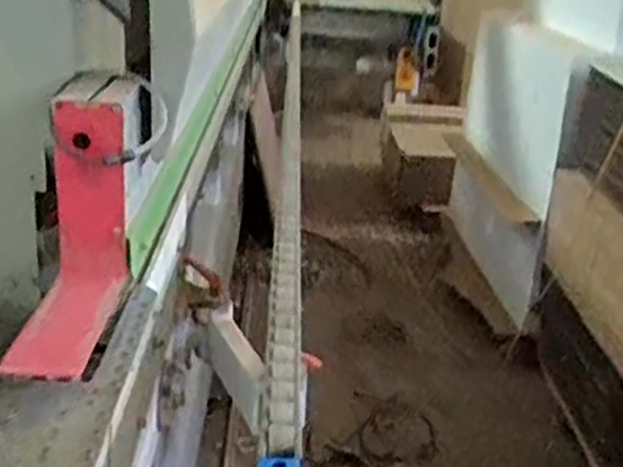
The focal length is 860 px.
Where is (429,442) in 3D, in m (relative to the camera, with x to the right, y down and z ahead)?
(0.395, 0.700, 2.856)

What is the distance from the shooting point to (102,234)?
1128mm

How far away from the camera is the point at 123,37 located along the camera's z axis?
4.107 ft

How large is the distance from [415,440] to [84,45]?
6.594ft

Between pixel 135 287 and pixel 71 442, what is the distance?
1.287 feet

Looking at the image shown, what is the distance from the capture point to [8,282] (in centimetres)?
132.9

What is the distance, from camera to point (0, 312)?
133.5 cm

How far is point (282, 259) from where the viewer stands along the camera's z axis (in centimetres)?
135.1

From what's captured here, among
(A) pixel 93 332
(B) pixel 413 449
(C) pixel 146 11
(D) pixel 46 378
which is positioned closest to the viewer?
(D) pixel 46 378

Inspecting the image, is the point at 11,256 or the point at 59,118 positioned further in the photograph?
the point at 11,256

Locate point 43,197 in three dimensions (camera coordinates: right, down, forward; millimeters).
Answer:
(-398, -54, 1299)

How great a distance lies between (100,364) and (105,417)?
0.113 m

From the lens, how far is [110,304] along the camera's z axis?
3.581ft

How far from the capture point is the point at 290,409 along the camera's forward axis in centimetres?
91.0

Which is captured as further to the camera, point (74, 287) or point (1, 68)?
point (1, 68)

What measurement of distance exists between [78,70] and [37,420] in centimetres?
58.1

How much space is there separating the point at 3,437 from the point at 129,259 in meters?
0.378

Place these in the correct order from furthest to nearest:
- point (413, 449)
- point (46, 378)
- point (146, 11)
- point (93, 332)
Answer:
point (413, 449)
point (146, 11)
point (93, 332)
point (46, 378)

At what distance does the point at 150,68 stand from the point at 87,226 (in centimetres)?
25.8

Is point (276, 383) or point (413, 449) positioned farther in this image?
point (413, 449)

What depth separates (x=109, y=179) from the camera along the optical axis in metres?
1.118

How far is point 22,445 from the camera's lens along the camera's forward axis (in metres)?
0.819

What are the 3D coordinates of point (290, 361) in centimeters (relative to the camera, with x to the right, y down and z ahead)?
(-2.5, 15.2, 102.0)
